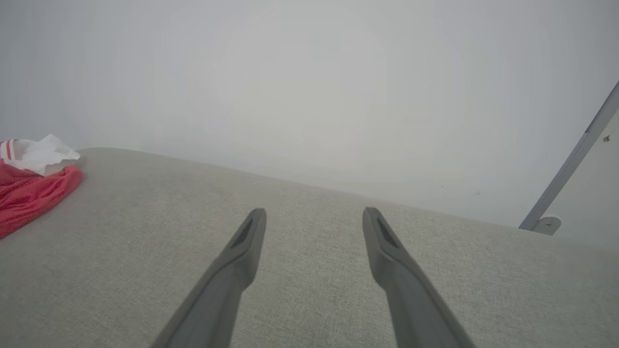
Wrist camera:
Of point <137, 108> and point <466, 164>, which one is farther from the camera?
point <137, 108>

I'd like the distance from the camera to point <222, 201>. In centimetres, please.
33.2 centimeters

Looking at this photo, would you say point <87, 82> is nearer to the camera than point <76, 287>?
no

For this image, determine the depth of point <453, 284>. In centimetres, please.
23.3 centimeters

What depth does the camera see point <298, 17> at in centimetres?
38.9 centimeters

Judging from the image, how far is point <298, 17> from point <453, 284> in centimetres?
42.9 centimeters

